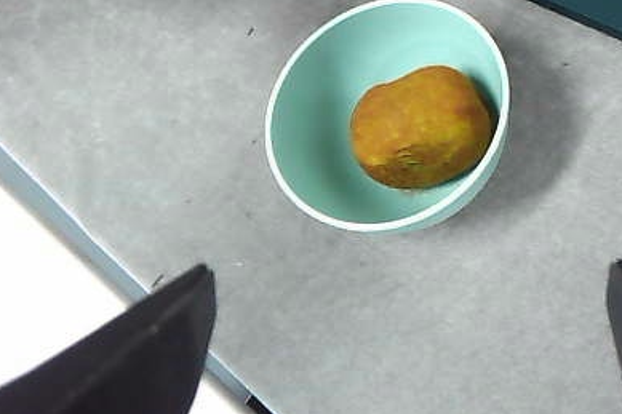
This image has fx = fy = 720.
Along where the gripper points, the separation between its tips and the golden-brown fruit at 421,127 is 207 mm.
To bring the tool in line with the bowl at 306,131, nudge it left.
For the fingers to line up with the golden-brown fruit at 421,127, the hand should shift 4 mm to the right.
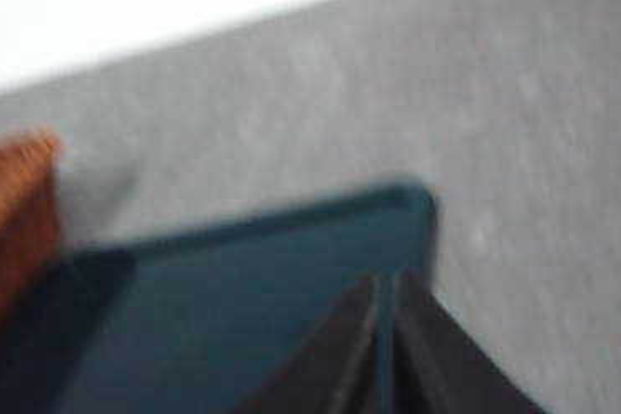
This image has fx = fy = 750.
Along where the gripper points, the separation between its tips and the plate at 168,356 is 204 mm.
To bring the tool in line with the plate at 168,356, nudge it left.
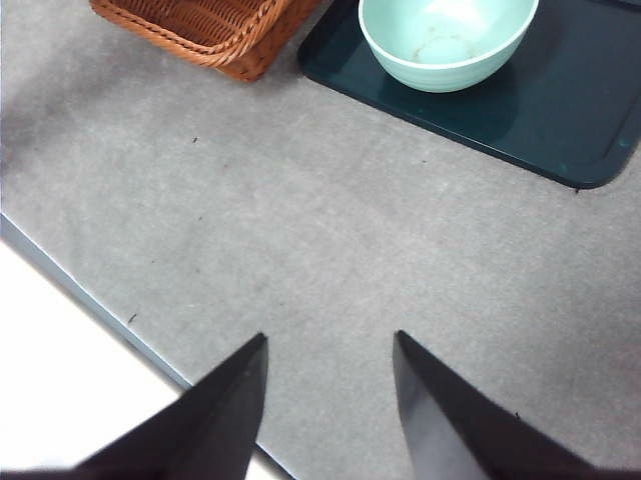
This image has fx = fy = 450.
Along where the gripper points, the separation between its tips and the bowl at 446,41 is 292 mm.
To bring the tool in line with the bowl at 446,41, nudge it right.
